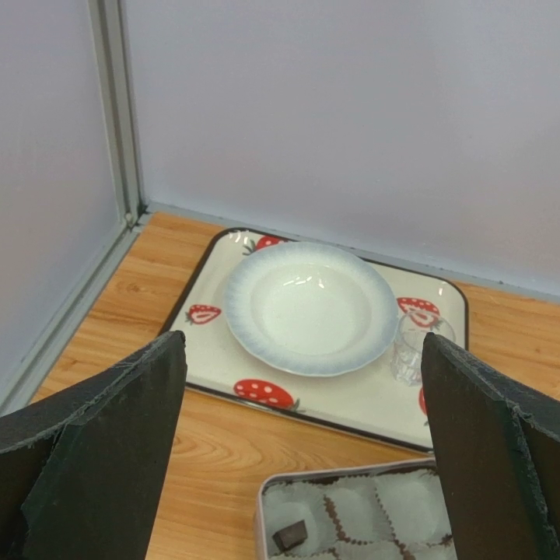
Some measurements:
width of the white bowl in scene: 8.1 inches
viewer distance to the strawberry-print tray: 22.0 inches
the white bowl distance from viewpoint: 24.6 inches
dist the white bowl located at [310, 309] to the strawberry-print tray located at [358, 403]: 5.2 inches
